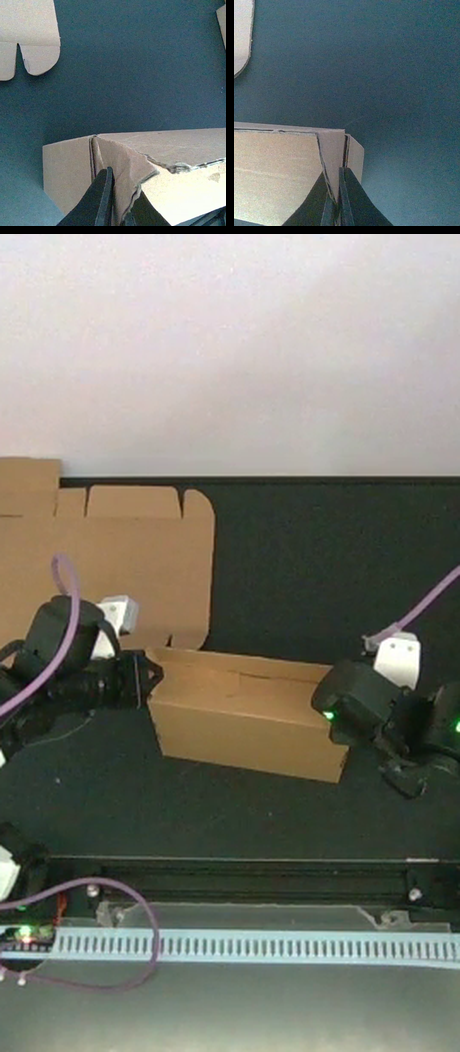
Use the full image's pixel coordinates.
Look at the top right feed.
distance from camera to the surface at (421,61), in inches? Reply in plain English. As far as I can tell, the surface at (421,61) is 12.1 inches from the camera.
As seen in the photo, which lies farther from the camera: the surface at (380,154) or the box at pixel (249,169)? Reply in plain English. When the surface at (380,154) and the box at pixel (249,169) are compared by camera distance, the farther is the surface at (380,154).
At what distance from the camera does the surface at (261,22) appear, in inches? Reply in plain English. The surface at (261,22) appears at a camera distance of 14.6 inches.
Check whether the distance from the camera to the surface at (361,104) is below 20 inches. yes
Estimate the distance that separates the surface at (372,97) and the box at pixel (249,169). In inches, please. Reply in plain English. Measured in 3D, the distance from the surface at (372,97) to the box at pixel (249,169) is 8.1 inches.
